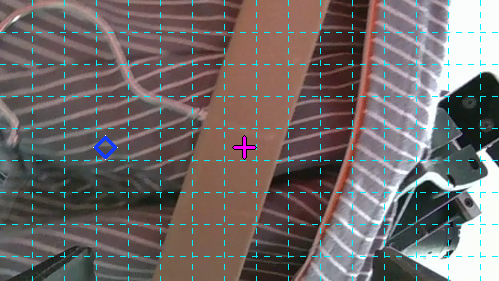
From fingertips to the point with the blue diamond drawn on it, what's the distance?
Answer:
2.1 in
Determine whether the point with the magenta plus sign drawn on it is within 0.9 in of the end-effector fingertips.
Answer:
no
